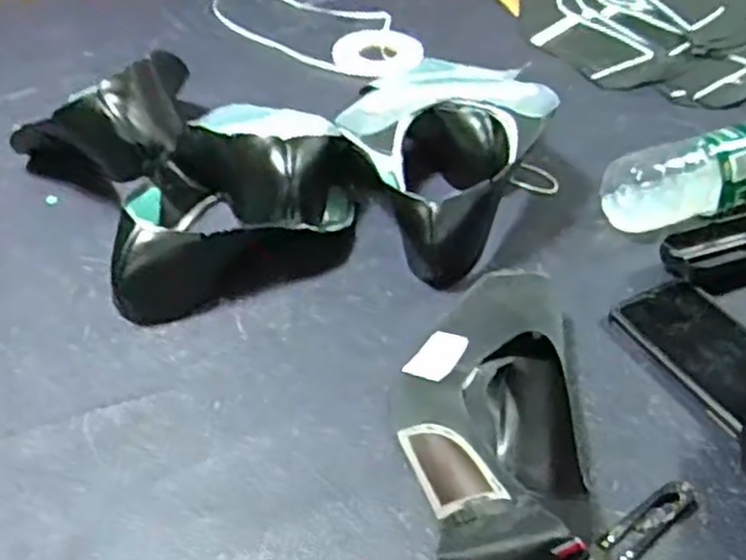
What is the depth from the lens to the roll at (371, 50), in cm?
85.0
